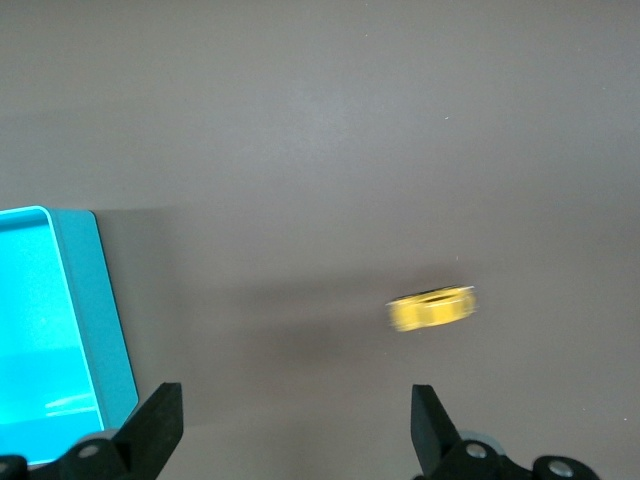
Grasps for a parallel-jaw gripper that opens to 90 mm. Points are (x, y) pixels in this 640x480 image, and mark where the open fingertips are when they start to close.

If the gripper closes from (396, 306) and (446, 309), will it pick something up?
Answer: No

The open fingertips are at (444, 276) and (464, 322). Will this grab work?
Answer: Yes

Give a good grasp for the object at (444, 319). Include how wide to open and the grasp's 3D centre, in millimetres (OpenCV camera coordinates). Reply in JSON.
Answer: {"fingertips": [[419, 279], [446, 330]], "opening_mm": 87, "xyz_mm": [156, 86, 549]}

